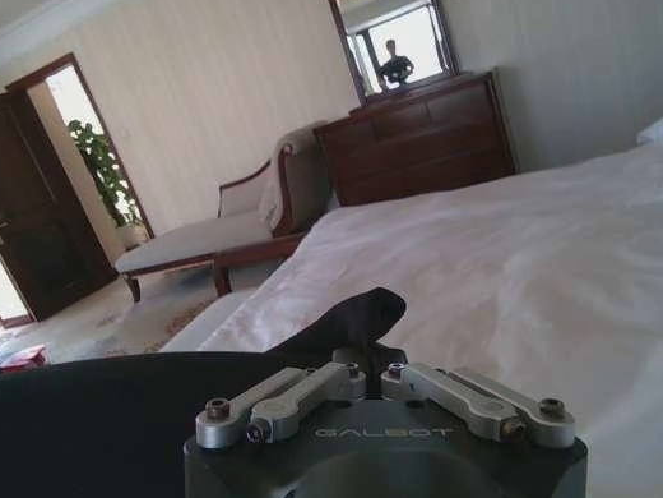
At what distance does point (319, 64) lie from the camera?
3.593 meters

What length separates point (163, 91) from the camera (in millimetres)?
4125

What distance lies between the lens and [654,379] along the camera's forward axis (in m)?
0.546

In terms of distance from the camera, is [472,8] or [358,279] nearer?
[358,279]

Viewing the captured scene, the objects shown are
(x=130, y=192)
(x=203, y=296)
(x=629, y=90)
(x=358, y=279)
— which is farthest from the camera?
(x=130, y=192)

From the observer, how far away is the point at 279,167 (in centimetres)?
315.7

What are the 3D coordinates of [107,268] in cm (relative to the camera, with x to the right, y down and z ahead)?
(-232.9, 20.5, 523.5)

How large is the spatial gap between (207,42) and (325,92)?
3.388 ft

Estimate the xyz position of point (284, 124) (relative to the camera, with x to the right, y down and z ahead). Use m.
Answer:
(-0.359, -0.963, 3.859)

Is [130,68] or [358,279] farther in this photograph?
[130,68]

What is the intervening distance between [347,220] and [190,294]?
244.4 centimetres

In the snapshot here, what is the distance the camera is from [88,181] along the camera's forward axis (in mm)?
5210

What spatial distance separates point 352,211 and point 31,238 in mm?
4051

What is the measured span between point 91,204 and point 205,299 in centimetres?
245.8

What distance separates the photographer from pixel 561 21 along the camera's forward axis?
2966 millimetres

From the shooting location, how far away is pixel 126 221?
214.79 inches

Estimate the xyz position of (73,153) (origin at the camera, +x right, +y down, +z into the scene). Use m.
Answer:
(-2.627, -0.969, 5.097)

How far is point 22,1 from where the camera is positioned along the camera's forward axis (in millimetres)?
3918

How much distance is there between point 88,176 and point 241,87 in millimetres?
2326

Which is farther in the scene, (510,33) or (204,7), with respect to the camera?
(204,7)

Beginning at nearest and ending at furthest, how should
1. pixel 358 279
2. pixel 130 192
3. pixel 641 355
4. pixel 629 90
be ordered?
pixel 641 355, pixel 358 279, pixel 629 90, pixel 130 192

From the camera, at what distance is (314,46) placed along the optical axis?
11.668 ft

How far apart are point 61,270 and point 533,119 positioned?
4.368 m
